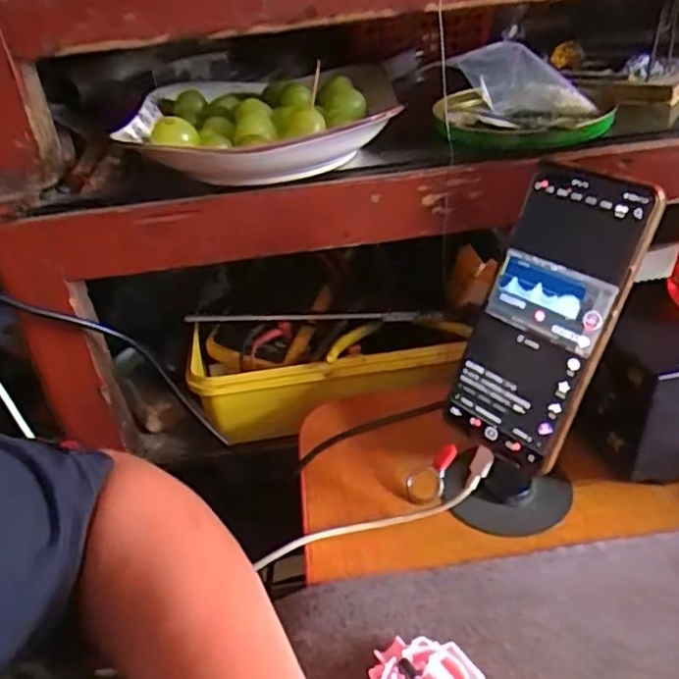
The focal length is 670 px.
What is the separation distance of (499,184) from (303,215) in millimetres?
137

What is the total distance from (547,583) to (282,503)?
0.31m

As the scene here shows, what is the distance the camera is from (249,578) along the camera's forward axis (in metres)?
0.31

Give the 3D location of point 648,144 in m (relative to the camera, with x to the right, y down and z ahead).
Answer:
(0.217, -0.137, 0.468)

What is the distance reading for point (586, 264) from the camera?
358 mm

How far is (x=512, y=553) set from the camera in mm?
391

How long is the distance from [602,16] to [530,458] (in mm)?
586

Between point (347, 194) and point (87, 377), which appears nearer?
point (347, 194)

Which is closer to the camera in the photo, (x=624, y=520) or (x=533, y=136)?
(x=624, y=520)

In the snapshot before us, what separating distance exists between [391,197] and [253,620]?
0.946 feet

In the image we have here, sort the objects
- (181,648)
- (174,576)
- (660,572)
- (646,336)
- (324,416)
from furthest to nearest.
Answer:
1. (324,416)
2. (646,336)
3. (660,572)
4. (174,576)
5. (181,648)

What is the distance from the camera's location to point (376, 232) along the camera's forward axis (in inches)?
18.64

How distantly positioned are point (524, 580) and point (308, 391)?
24.8cm

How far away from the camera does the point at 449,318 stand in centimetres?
58.5

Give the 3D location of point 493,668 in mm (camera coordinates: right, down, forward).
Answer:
(77, 164, 332)

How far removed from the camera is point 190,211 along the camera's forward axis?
44.7 cm

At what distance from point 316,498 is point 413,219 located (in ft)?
0.67

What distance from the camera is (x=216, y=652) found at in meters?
0.26

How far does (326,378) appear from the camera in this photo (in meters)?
0.56

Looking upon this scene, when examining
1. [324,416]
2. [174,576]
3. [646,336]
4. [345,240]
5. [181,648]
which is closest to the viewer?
[181,648]

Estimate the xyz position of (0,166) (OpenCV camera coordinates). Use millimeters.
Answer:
(-223, -114, 438)

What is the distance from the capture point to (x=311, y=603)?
371 mm

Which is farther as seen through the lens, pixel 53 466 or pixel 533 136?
pixel 533 136
